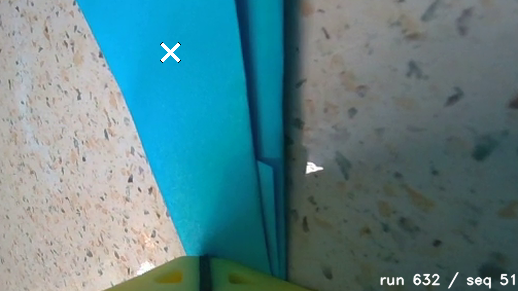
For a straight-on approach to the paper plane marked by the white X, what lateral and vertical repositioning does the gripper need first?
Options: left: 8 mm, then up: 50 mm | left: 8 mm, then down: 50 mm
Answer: left: 8 mm, then up: 50 mm
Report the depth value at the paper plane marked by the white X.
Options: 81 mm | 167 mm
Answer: 81 mm
